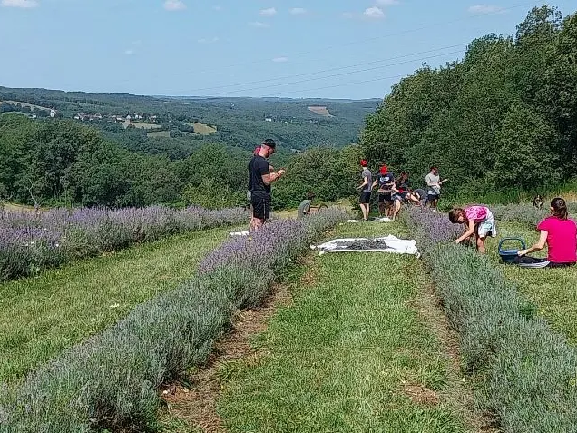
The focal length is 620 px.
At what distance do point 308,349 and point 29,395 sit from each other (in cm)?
261

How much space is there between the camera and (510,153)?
42.2 m

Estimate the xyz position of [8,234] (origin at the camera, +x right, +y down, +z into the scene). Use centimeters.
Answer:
(-404, 26, 908)

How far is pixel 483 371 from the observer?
4.74m

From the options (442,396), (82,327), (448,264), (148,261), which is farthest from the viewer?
(148,261)

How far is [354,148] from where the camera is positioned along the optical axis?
71716 mm

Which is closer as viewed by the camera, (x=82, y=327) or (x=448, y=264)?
(x=82, y=327)

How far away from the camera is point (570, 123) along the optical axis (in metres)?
42.2

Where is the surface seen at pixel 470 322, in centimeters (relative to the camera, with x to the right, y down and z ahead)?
(157, 92, 533)

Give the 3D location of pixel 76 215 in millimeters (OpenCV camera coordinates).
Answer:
(-4091, -17, 12115)

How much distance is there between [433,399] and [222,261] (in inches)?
148

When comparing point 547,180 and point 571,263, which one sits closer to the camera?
point 571,263

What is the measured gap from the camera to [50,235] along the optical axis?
9.90 m

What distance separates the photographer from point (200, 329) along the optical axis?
5.29 metres

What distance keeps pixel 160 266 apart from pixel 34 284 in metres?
1.88

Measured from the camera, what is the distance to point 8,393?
4.13m

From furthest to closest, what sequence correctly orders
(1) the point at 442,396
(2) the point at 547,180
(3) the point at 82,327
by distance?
1. (2) the point at 547,180
2. (3) the point at 82,327
3. (1) the point at 442,396

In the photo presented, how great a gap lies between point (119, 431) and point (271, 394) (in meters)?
1.19

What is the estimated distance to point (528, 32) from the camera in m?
58.6

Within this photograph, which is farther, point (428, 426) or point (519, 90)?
point (519, 90)

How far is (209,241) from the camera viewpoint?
42.8ft

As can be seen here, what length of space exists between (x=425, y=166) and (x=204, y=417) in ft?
159

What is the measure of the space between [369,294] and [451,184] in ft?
143
